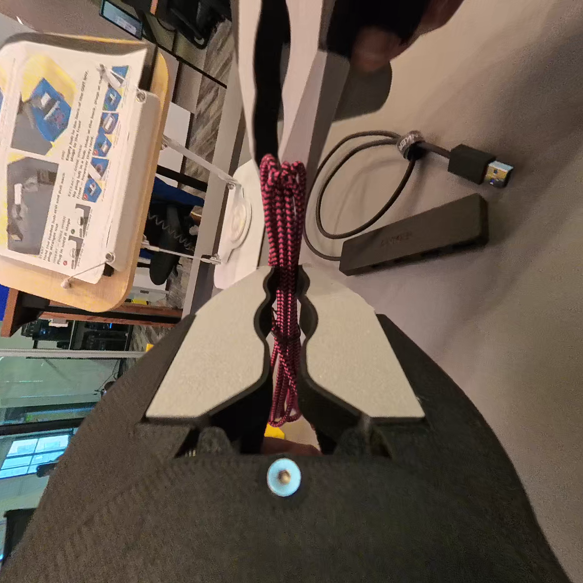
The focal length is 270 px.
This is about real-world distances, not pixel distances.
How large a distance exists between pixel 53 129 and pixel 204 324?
43.8 centimetres

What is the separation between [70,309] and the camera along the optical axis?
1.648m

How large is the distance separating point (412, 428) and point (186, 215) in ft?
7.526

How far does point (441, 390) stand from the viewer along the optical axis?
0.228 feet

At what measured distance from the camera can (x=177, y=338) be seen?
84 millimetres

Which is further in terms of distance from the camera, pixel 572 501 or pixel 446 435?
pixel 572 501

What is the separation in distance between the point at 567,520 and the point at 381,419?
0.138 metres

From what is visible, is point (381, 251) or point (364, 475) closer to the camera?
point (364, 475)

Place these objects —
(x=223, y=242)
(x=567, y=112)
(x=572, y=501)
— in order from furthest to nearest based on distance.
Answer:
(x=223, y=242) → (x=567, y=112) → (x=572, y=501)

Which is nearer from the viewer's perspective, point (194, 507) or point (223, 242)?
point (194, 507)

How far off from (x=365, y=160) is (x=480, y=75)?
93mm

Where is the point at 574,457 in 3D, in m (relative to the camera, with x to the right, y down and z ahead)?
(0.127, 0.074, 0.124)

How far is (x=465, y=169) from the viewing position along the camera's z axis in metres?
0.170

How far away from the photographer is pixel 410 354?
3.13 inches

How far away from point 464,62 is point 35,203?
0.486 m

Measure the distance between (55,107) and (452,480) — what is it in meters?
0.522

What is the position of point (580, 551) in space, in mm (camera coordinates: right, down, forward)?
(124, 111, 118)

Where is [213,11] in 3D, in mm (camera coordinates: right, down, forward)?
(-628, -2247, 2153)

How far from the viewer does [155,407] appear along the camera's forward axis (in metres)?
0.064

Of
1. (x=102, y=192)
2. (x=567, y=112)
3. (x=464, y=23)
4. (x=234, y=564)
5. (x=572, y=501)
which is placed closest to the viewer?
(x=234, y=564)

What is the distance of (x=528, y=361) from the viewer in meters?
0.141

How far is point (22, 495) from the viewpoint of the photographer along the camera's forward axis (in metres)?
4.232

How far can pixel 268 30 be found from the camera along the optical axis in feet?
0.414
